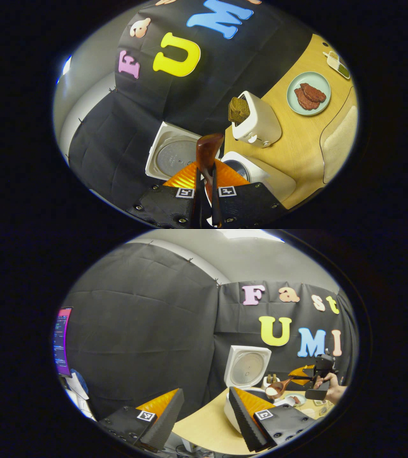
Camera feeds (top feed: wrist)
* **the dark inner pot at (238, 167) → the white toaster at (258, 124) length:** 6.1 inches
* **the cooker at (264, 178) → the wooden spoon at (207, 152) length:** 7.1 inches
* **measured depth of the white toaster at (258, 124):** 11.0 inches
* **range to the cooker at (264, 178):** 6.0 inches
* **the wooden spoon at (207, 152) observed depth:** 3.6 inches
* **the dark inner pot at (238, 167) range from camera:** 9.8 inches
